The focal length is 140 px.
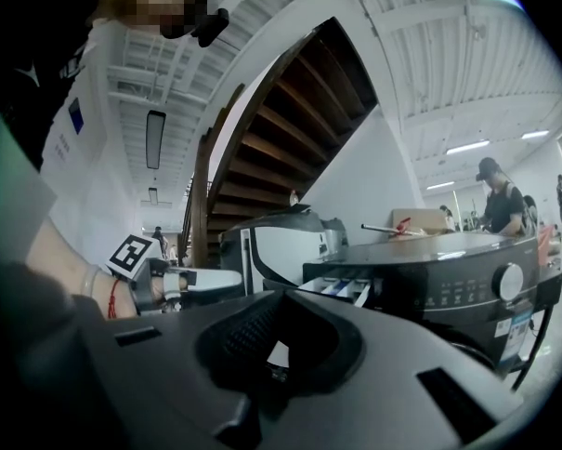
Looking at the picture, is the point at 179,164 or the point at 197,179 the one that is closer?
the point at 197,179

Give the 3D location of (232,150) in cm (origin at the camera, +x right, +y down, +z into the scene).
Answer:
(-42.6, -64.9, 110.4)

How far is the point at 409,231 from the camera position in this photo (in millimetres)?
783

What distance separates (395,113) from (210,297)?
2534mm

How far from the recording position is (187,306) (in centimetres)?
14.7

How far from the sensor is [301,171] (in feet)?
5.629

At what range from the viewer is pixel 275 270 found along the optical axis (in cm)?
66.6

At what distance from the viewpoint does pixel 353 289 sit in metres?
0.279

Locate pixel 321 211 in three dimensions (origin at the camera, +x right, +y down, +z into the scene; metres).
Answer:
(0.575, -0.189, 1.919)

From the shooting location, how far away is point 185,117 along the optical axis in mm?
1428

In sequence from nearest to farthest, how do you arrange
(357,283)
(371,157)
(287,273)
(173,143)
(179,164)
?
(357,283) → (287,273) → (371,157) → (173,143) → (179,164)

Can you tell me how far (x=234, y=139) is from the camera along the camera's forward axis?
1085 millimetres

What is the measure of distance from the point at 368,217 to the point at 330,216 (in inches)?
19.67

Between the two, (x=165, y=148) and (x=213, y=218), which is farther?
(x=165, y=148)

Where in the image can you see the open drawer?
(336, 284)

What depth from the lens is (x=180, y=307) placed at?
0.144 metres

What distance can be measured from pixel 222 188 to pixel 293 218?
1019 mm

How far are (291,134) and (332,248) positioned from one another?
117.2cm
